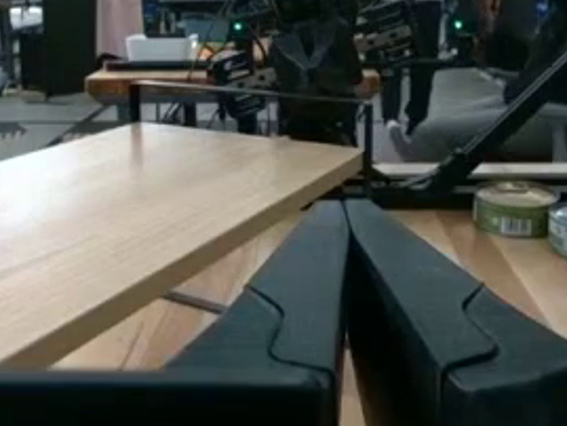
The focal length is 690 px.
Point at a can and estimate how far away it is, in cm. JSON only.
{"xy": [515, 203], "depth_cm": 69.6}
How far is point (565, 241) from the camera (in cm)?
64.6
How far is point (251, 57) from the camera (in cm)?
61.0
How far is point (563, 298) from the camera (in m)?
0.559
